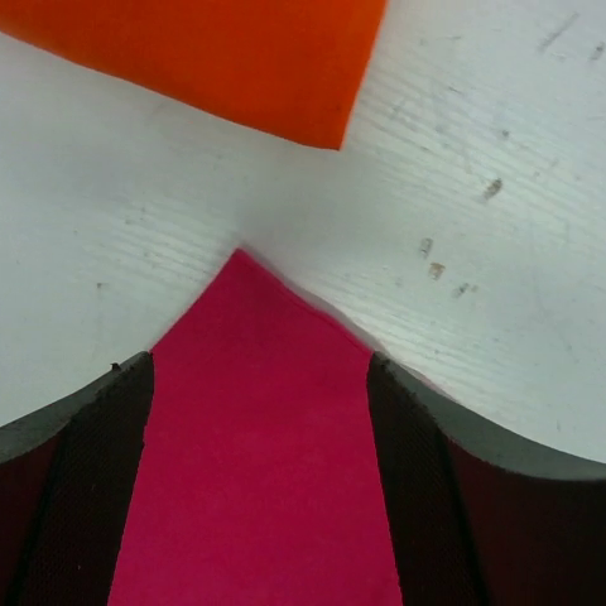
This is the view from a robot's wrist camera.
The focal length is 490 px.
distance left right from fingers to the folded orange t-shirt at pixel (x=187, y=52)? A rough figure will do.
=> 2cm to the left
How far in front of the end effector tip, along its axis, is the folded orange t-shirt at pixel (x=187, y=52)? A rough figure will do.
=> around 8cm
